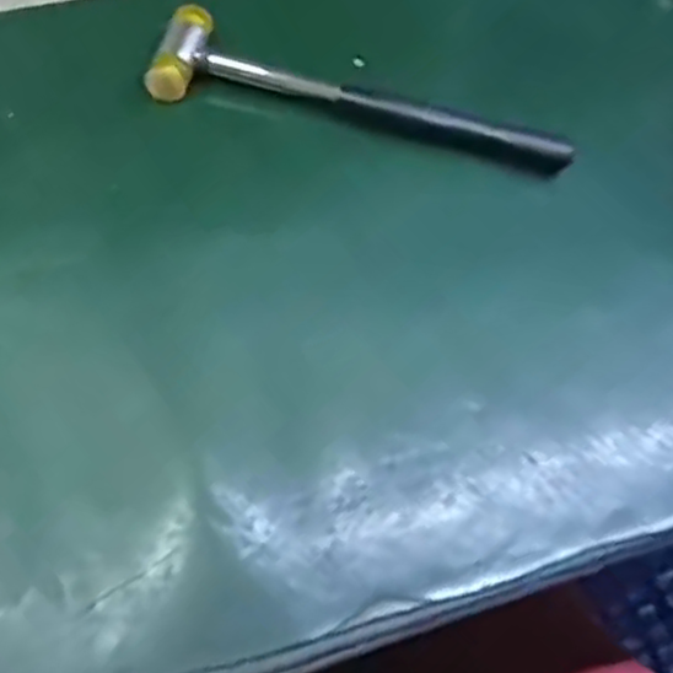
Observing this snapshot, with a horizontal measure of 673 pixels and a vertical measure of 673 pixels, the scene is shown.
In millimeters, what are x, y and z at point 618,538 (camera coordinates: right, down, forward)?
(122, 88, 422)

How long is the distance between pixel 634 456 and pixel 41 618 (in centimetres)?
28.5

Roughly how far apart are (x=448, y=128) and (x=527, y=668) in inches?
28.20

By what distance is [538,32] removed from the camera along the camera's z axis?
63.6 centimetres

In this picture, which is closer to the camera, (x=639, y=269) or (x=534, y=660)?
(x=639, y=269)

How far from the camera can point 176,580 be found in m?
0.379

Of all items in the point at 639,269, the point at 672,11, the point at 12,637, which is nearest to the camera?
the point at 12,637

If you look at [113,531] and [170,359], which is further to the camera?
[170,359]

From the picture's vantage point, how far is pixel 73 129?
47.3 centimetres

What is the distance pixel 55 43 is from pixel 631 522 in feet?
1.287

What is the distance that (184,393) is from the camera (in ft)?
1.451

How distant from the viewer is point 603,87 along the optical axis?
25.00 inches

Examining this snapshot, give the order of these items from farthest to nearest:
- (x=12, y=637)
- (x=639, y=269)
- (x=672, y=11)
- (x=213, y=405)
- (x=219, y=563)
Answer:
(x=672, y=11) > (x=639, y=269) > (x=213, y=405) > (x=219, y=563) > (x=12, y=637)

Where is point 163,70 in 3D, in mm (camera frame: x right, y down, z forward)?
(-98, -151, 474)

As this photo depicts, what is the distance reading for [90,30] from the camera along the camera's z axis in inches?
19.23

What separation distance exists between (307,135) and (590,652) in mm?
732

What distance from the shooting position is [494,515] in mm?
412

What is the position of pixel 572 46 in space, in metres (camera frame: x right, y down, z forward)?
(0.166, -0.209, 0.635)

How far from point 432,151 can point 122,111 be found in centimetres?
18.2

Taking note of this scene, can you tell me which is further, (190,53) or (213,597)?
(190,53)

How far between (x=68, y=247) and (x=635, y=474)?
0.303 meters

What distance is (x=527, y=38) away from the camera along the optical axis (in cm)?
64.0

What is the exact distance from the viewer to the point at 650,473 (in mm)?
447
